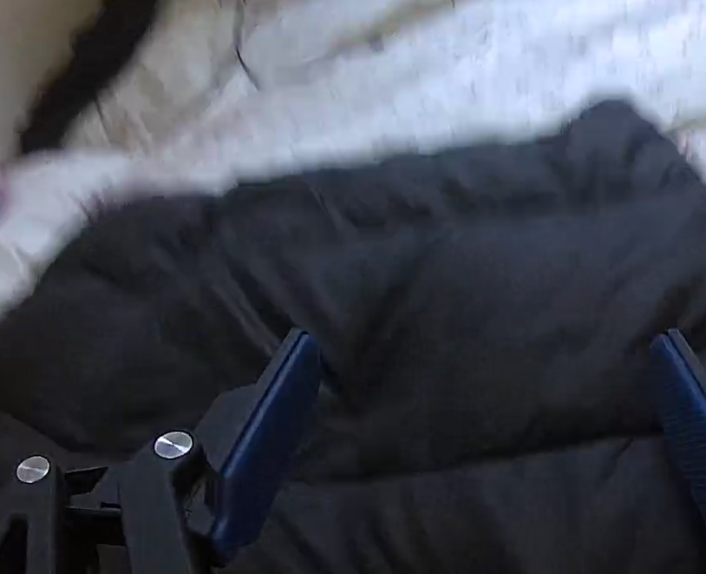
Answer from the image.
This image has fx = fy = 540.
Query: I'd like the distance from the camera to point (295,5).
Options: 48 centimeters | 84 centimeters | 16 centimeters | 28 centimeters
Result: 84 centimeters
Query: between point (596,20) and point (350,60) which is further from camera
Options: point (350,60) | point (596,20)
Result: point (350,60)
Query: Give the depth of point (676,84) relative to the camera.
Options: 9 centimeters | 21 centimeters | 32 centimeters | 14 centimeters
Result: 32 centimeters
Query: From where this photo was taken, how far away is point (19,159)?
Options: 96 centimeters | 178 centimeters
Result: 96 centimeters
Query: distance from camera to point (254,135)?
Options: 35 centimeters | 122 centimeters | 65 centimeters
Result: 65 centimeters
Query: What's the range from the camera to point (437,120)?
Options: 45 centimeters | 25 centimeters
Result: 45 centimeters
